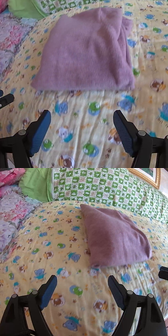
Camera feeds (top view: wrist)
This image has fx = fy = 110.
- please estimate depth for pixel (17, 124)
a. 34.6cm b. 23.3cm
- b
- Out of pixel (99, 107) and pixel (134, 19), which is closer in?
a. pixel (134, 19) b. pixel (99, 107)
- b
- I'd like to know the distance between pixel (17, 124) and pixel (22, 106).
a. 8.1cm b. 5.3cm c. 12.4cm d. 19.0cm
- b
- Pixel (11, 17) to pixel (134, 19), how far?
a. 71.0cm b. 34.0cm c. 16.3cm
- a
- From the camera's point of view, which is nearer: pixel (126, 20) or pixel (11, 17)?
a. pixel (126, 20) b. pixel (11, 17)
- a
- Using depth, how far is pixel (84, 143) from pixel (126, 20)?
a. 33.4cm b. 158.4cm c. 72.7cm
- a
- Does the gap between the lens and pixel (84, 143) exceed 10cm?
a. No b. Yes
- b
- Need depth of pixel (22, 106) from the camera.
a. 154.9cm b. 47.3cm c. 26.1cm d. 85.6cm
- c
